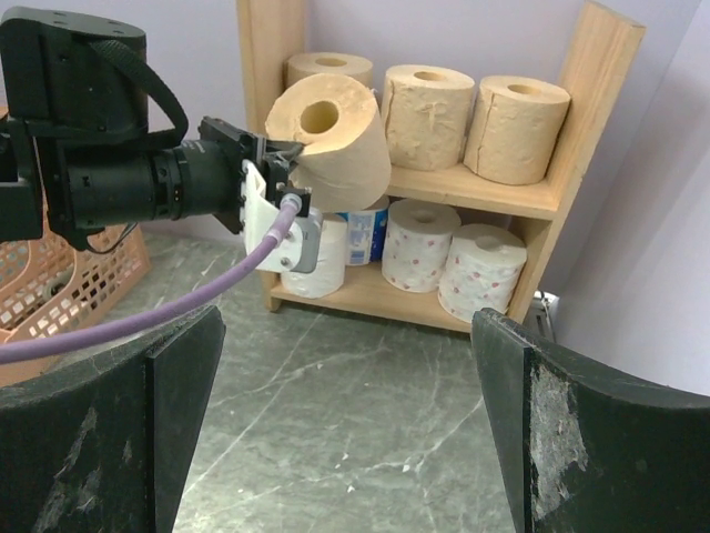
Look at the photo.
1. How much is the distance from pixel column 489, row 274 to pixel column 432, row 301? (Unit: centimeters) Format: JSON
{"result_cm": 12.2}
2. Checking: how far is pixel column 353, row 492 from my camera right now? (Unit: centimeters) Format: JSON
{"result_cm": 52.0}
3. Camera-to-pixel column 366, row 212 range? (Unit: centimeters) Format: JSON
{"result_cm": 69.0}
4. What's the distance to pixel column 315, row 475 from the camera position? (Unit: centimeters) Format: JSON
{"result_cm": 53.2}
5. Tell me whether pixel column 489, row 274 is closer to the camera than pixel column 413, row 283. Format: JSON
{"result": true}
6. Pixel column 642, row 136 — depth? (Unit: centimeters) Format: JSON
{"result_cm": 61.5}
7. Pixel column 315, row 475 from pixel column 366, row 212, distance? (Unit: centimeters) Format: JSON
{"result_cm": 38.1}
